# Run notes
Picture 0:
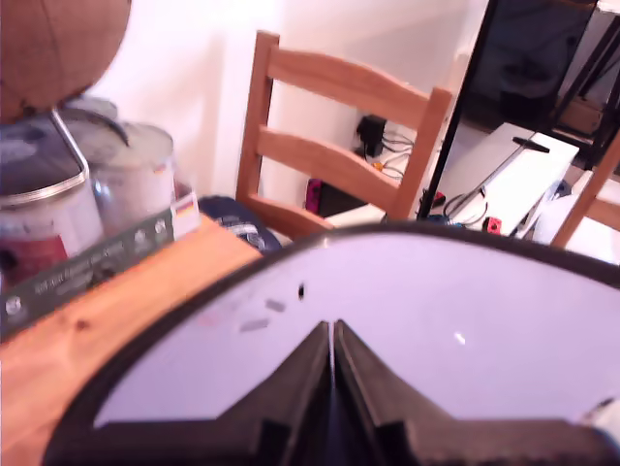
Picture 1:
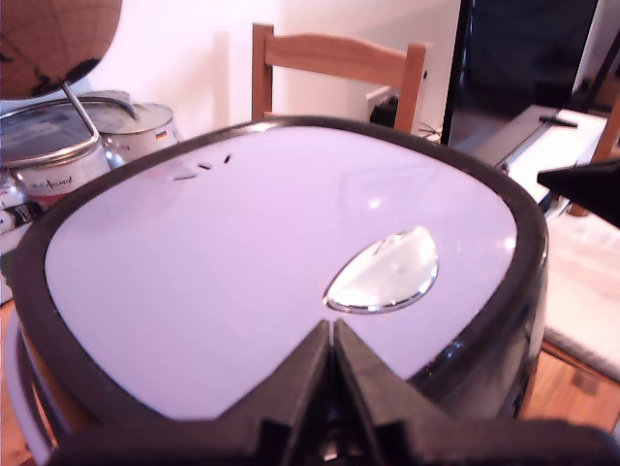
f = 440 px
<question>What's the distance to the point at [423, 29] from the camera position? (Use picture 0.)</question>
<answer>1.245 m</answer>
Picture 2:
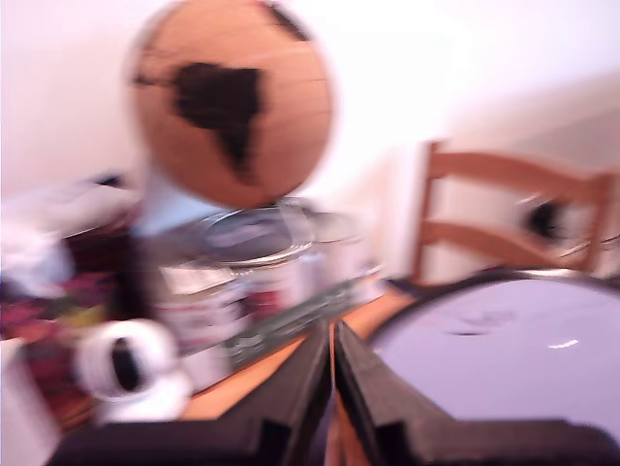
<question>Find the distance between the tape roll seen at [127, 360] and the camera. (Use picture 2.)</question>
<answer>0.432 m</answer>
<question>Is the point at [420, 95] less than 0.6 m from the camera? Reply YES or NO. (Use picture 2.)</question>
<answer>NO</answer>
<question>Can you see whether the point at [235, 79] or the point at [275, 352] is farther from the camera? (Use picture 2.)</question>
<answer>the point at [275, 352]</answer>
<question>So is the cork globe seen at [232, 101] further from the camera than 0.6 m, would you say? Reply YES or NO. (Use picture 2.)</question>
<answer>NO</answer>
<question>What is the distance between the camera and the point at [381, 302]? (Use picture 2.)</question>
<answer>0.622 m</answer>
